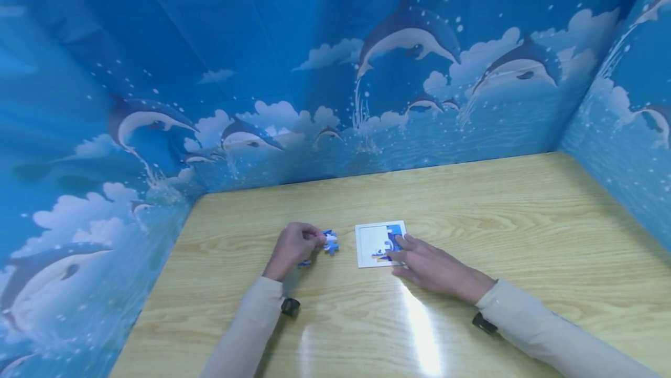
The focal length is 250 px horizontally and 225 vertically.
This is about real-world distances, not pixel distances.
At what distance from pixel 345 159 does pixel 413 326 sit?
418mm

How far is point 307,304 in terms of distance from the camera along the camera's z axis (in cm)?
47.2

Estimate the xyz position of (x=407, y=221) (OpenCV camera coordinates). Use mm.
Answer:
(159, 78, 556)

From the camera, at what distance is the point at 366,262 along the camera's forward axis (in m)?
0.508

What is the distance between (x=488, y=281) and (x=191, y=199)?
0.738m

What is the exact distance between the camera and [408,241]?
0.501 m

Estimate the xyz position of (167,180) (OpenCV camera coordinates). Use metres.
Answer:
(-0.410, -0.023, 0.602)

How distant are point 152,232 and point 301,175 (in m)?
0.380

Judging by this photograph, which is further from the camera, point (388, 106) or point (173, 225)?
point (173, 225)

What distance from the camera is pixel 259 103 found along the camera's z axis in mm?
514

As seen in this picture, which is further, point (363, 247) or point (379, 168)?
point (379, 168)

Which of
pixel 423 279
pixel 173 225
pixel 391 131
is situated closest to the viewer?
pixel 423 279

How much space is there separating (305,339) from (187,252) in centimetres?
37.9

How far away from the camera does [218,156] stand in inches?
25.69

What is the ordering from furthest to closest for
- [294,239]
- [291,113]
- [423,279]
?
[291,113]
[294,239]
[423,279]

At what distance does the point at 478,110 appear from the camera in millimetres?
535

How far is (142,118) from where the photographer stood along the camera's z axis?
0.539 metres

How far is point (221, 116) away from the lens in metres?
0.551

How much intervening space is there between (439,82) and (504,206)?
0.322m

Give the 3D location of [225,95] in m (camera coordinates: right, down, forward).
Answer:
(-0.229, -0.215, 0.514)

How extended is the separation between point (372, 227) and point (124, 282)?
523mm

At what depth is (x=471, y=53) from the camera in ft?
1.472

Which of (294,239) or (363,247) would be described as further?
(363,247)
